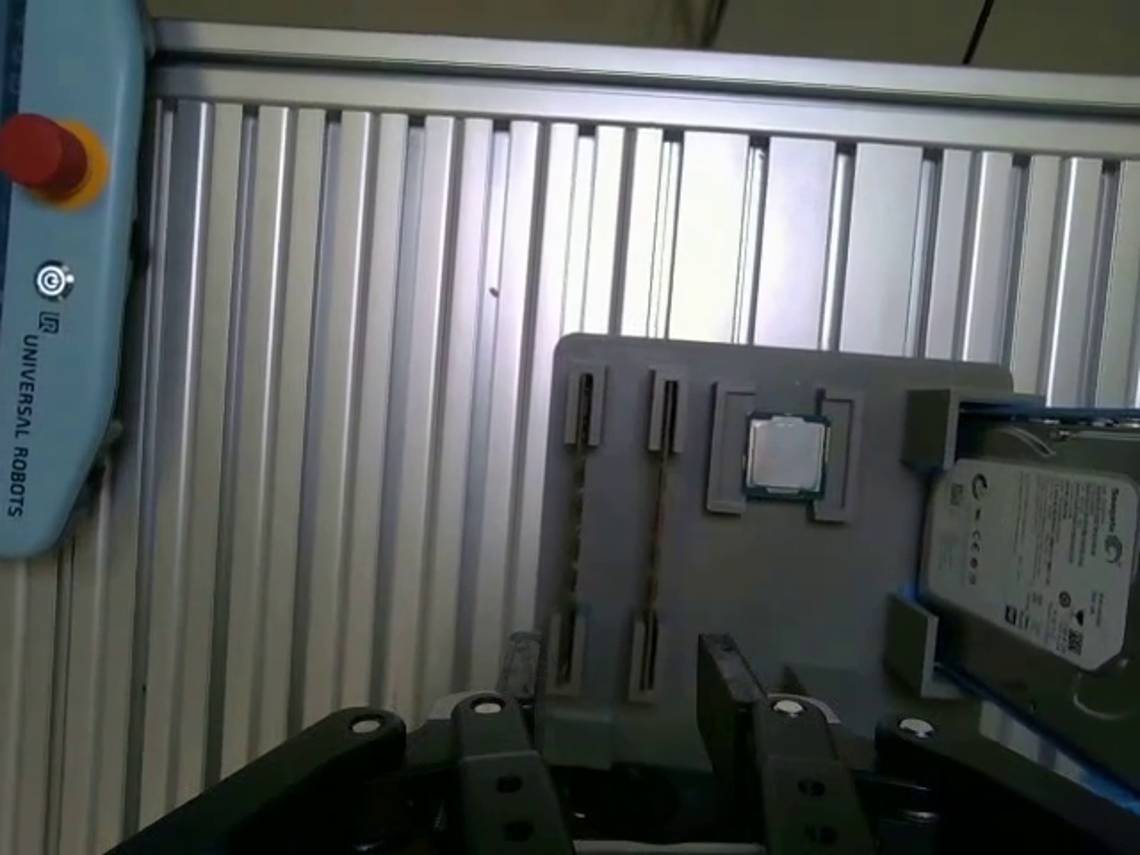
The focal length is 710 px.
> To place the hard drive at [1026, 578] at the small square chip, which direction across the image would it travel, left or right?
left
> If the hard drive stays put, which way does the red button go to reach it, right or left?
right
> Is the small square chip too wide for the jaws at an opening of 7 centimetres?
Nope
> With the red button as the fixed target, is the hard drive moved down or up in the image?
up
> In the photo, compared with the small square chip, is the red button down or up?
up
